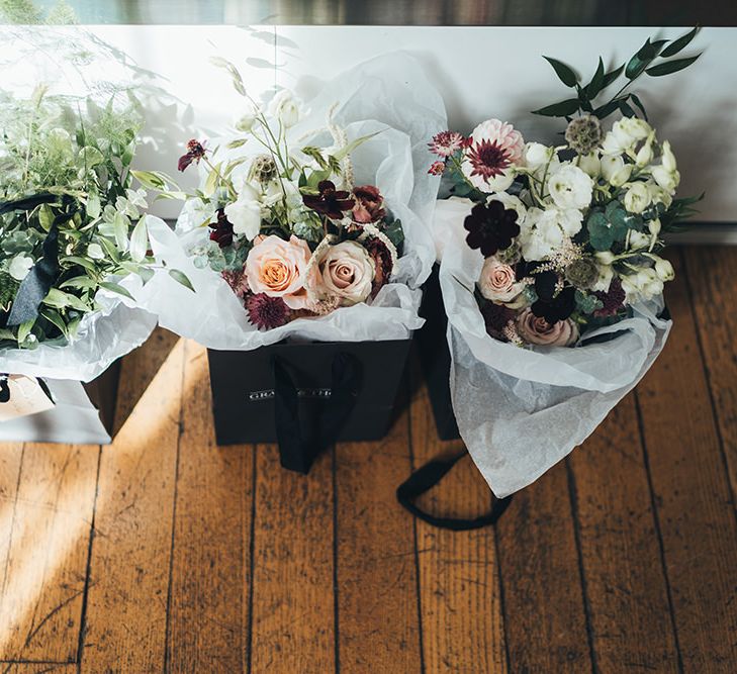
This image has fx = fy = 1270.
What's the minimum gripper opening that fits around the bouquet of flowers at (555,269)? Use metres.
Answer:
0.229 m, roughly.
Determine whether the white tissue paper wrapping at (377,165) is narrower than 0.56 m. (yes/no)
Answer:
Yes.
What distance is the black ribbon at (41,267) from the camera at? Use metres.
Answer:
Depth: 1.232 m.
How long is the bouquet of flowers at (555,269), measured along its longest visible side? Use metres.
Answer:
Maybe 0.455 m.
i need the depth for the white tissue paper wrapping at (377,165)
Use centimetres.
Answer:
134.5 cm or so.
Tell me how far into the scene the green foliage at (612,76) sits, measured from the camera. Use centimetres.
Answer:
Roughly 131.8 cm from the viewpoint.
